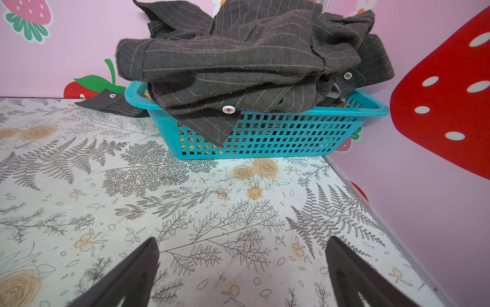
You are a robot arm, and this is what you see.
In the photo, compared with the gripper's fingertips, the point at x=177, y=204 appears higher.
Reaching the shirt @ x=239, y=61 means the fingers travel 0.1 cm left, 8.5 cm up and 8.3 cm forward.
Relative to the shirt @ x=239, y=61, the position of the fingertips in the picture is lower.
